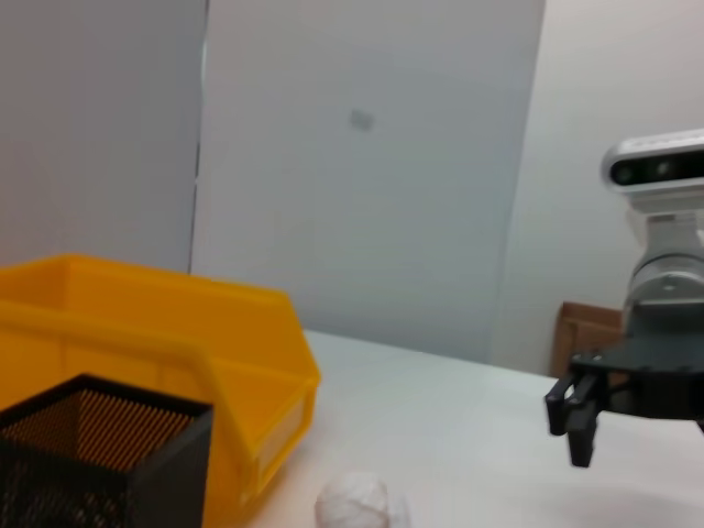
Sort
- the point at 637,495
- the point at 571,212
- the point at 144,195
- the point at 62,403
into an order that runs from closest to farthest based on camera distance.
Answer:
the point at 62,403 < the point at 637,495 < the point at 144,195 < the point at 571,212

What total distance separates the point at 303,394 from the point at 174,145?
436mm

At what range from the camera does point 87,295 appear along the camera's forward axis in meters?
0.525

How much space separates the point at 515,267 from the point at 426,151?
182.0cm

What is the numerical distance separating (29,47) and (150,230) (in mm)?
266

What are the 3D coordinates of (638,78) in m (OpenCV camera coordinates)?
(0.921, -0.593, 2.121)

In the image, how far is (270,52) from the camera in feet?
2.739

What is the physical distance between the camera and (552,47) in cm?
212.6

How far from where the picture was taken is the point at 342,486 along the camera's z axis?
1.288 ft

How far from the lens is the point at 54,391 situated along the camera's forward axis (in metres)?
0.310

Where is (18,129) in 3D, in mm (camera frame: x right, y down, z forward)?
(-261, -111, 542)

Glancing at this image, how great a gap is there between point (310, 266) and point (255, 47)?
28.2 centimetres

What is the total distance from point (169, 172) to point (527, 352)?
6.889 feet

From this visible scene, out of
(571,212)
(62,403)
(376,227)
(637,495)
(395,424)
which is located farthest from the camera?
(571,212)

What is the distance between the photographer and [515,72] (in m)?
0.813

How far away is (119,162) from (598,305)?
2.225 meters

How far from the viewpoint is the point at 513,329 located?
103.00 inches

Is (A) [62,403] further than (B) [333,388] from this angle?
No

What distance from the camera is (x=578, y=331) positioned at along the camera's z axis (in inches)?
96.23

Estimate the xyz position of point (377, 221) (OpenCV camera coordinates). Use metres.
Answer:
(0.042, -0.059, 0.854)

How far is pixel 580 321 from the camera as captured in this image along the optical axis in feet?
8.231

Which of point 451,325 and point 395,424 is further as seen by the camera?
point 451,325
